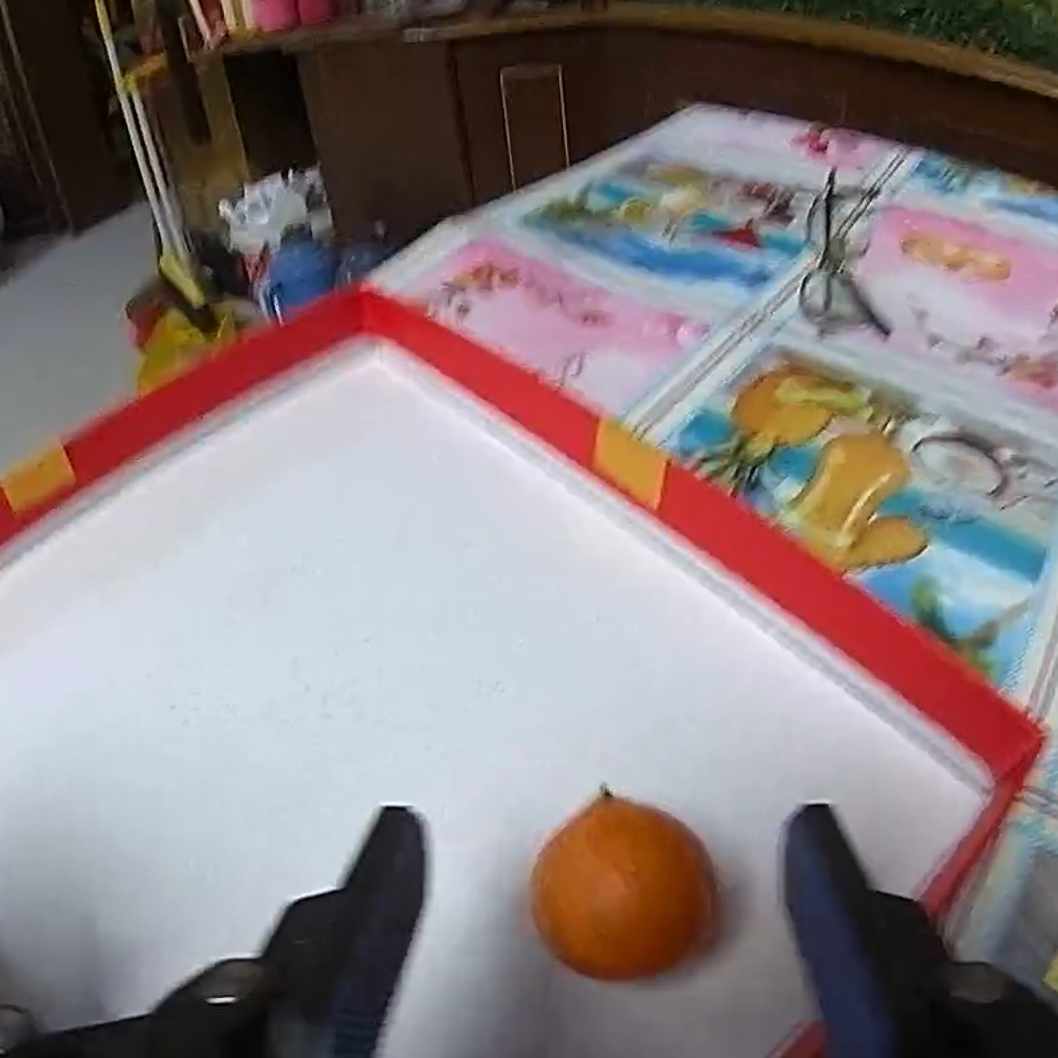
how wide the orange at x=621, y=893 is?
3.2 centimeters or so.
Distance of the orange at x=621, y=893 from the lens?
Depth: 13.2 centimeters.
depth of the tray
Close to 21.1 centimeters.
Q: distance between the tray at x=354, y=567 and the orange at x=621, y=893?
Looks like 12.0 centimeters.
